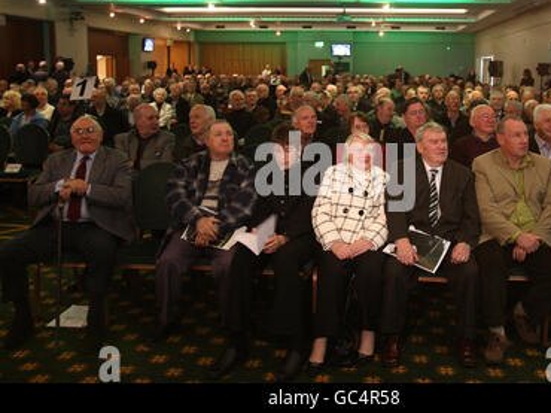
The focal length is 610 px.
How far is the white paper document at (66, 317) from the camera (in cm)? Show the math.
Opposite edges: (47, 323), (86, 325)
Actual size ~ 26.6 cm
Size in the image = sqrt((86 - 47)**2 + (325 - 323)**2) = 39 px
Depth = focal length * actual size / size in the image = 610 * 26.6 / 39 = 416.1 cm
